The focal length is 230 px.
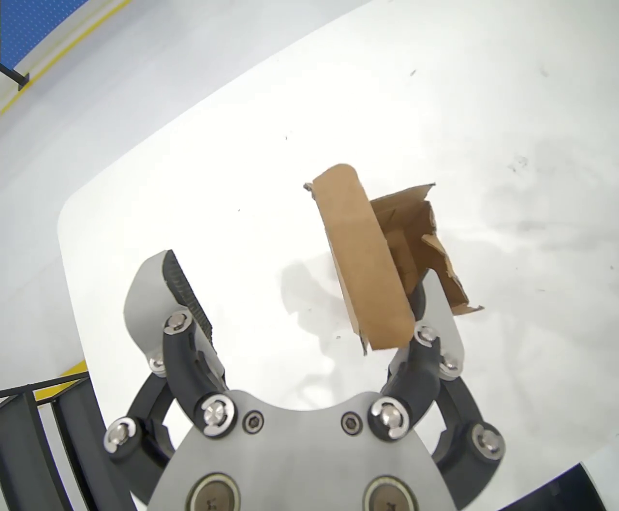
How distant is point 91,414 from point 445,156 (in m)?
1.510

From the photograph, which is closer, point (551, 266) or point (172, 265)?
point (172, 265)

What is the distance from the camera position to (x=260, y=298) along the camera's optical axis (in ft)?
0.871

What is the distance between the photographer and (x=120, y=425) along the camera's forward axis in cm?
6.5

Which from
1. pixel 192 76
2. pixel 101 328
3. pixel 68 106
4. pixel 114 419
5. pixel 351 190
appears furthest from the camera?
pixel 68 106

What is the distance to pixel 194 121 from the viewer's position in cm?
32.8

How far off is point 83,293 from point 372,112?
45.7 cm

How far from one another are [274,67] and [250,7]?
1.616 metres

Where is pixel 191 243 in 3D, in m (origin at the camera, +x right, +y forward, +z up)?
(-0.140, 0.294, 0.023)

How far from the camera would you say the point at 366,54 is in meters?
0.292

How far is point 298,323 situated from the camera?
25.3 centimetres

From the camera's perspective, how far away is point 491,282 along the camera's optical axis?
22.4 centimetres

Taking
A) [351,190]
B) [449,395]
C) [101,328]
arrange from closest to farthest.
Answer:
[449,395] < [351,190] < [101,328]

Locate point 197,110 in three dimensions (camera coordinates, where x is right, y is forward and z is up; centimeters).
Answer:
(-15.3, 33.1, 22.2)

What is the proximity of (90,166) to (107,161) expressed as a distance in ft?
0.440

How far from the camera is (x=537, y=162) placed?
233 mm

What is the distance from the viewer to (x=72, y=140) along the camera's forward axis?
1.384m

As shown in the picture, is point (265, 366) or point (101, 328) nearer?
point (265, 366)

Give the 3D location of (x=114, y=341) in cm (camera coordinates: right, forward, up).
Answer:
(-24.4, 29.1, -10.4)

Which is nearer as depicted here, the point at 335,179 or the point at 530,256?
the point at 335,179

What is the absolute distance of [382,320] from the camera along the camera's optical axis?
0.086 metres

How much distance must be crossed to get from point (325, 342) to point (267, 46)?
5.300 feet

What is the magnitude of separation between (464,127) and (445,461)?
0.320 metres
